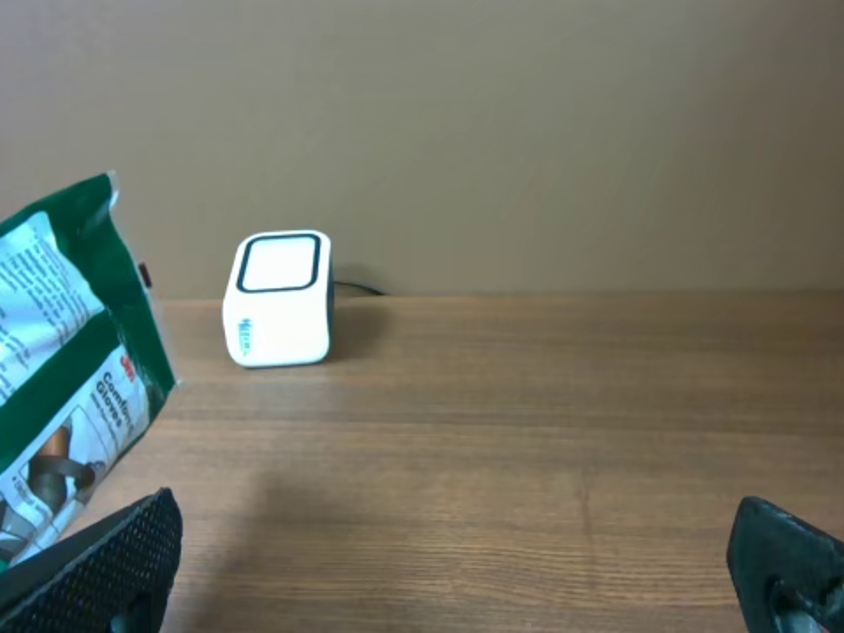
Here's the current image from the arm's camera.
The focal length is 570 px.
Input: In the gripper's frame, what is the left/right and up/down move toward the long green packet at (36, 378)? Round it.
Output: 17 centimetres left; 5 centimetres down
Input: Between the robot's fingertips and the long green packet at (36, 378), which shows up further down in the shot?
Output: the robot's fingertips
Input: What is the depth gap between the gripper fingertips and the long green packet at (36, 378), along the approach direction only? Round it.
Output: 12 centimetres
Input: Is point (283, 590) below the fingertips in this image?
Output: yes
